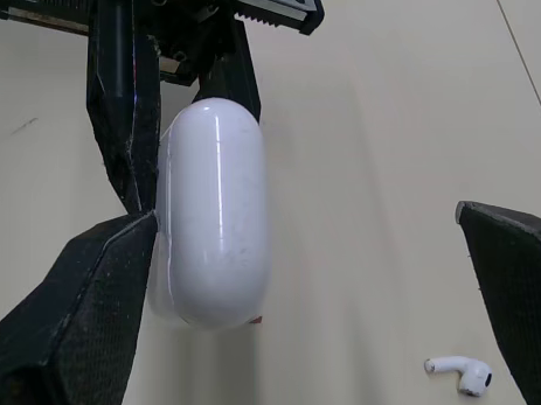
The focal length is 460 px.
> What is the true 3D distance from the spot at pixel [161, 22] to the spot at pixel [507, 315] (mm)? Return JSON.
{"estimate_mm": 138}
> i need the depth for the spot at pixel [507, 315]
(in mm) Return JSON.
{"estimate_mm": 84}
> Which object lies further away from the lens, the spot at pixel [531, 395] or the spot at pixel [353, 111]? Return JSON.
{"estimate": "spot at pixel [353, 111]"}
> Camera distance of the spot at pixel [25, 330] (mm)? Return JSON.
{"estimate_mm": 62}
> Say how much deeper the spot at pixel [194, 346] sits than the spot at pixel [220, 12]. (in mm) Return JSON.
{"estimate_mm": 48}
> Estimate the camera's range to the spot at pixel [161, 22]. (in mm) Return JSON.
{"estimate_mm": 157}
